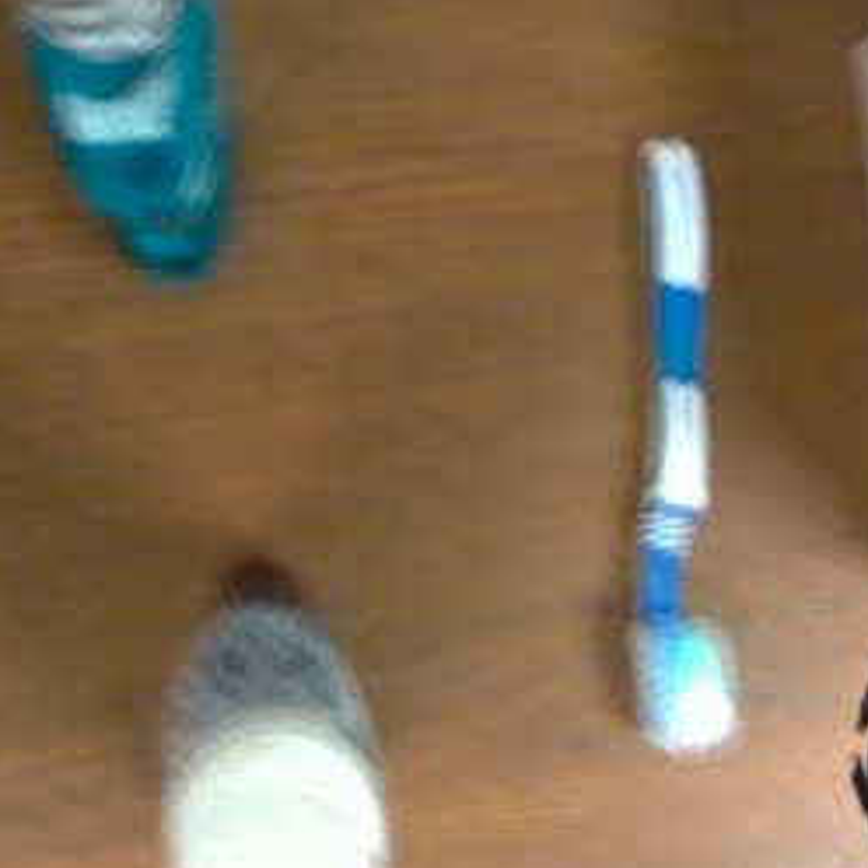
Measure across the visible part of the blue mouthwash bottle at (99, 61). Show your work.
True size ≈ 3.8 cm
Edges: (37, 82), (214, 25)
Size in the image = sqrt((214 - 37)^2 + (82 - 25)^2) = 186 px
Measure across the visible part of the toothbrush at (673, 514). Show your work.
True size ≈ 19.2 cm
Edges: (652, 141), (687, 749)
Size in the image = sqrt((687 - 652)^2 + (749 - 141)^2) = 609 px
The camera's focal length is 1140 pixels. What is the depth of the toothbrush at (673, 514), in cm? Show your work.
Distance = focal length * true size / size in the image = 1140 * 19.2 / 609 = 35.9 cm
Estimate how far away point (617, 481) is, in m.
0.363
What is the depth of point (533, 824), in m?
0.346
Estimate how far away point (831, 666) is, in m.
0.357
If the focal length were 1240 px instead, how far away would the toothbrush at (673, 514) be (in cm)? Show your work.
Distance = focal length * true size / size in the image = 1240 * 19.2 / 609 = 39.1 cm
